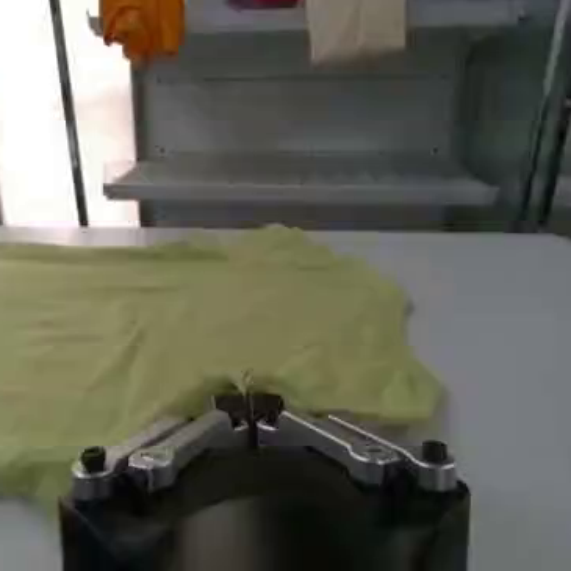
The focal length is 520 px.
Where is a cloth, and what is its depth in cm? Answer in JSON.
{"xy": [355, 22], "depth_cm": 104.4}
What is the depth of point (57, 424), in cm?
32.6
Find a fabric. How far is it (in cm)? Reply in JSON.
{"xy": [143, 19], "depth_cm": 108.2}
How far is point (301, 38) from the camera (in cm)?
139.2
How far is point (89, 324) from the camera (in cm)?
44.9
